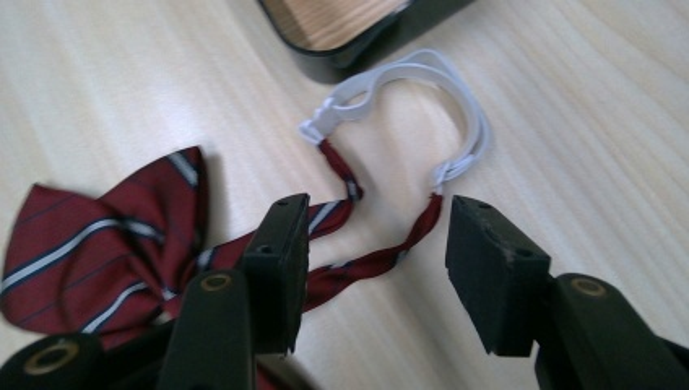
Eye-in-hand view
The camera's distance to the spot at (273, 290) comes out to 71 mm.
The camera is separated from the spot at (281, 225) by 83 mm.
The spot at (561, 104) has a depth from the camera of 145 mm.
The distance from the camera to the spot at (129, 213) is 155 mm.
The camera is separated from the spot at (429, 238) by 147 mm.
